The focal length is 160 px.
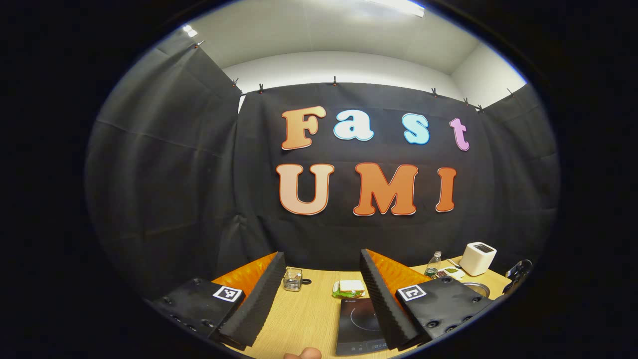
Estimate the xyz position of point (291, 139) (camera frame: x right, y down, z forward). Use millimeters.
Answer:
(-159, -276, 886)

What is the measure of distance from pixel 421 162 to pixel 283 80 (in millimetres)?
1193

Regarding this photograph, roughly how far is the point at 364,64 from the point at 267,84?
87.4cm

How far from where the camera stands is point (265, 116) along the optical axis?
93.9 cm

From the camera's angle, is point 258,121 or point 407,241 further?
point 258,121

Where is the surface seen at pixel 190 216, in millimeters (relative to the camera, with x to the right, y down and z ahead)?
(-550, 167, 505)

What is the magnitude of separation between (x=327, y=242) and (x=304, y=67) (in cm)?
151.2

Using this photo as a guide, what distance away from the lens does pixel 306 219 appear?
0.825m

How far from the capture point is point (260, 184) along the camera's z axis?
2.932 ft

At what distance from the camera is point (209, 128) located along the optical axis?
24.99 inches

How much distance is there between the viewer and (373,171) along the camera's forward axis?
30.83 inches

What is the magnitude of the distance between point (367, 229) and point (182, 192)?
35.22 inches

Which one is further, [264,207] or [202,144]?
[264,207]

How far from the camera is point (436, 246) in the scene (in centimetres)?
69.5

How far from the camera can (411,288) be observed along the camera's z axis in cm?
6.1

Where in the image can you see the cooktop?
(359, 321)

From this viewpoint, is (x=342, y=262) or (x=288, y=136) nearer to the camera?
(x=342, y=262)

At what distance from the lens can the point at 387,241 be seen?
748 millimetres
